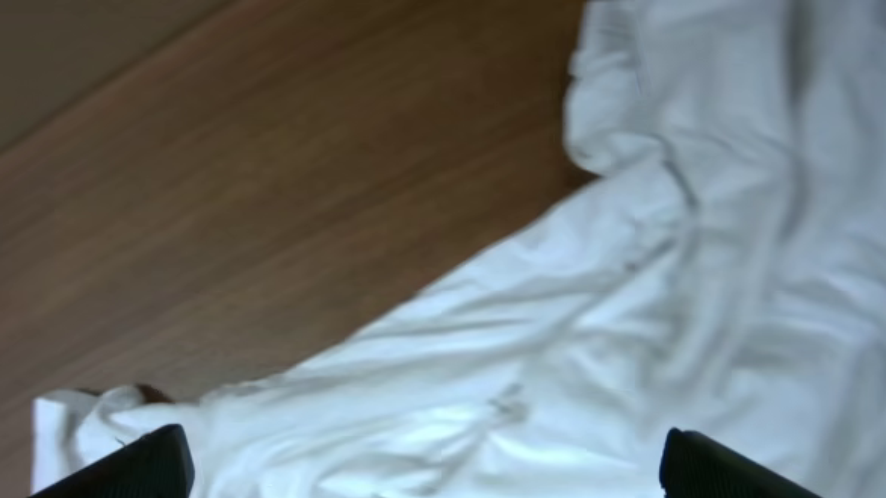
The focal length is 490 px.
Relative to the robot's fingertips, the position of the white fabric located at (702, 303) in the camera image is higher.
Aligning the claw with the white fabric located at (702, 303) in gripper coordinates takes 13.0cm to the right and 4.3cm down.
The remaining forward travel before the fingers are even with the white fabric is 14.1cm.
